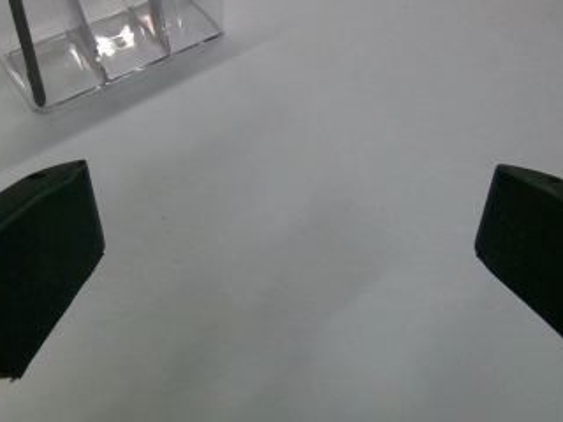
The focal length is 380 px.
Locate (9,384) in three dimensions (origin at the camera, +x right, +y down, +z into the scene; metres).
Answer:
(-0.104, 0.066, 0.141)

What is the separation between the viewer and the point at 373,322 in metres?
0.166

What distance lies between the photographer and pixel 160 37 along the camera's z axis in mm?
222

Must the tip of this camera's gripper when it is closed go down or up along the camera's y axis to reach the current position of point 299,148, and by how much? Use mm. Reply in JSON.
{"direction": "up", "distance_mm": 29}

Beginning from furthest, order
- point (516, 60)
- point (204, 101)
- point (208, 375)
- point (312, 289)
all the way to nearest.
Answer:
1. point (516, 60)
2. point (204, 101)
3. point (312, 289)
4. point (208, 375)

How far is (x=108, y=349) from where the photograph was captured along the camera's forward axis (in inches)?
5.92

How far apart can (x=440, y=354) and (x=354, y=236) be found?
0.062 meters

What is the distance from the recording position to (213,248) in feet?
0.577

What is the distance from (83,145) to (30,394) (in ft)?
0.394

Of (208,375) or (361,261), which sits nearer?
(208,375)

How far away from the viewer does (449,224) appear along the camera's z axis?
194mm

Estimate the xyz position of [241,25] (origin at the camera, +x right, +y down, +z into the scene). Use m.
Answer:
(-0.027, -0.126, 0.257)

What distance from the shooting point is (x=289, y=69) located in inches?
9.43

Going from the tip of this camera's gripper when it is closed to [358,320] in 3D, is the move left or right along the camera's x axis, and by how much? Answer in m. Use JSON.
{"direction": "right", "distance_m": 0.032}

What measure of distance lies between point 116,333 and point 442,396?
134 millimetres

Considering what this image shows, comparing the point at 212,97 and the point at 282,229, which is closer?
the point at 282,229

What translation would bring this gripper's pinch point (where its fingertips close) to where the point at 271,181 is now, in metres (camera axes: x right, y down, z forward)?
(-0.006, -0.010, 0.089)

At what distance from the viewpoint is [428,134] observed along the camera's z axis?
222 millimetres

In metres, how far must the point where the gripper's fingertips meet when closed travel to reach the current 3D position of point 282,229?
0.077

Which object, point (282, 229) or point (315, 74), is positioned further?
point (315, 74)

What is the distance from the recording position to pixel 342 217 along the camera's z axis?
0.623ft

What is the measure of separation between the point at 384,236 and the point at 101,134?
0.517ft

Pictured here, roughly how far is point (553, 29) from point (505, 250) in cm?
28.8

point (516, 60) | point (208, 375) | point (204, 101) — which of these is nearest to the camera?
point (208, 375)

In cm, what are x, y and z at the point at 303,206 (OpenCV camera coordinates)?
(1.1, -0.2, 19.1)

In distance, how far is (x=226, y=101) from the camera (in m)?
0.222
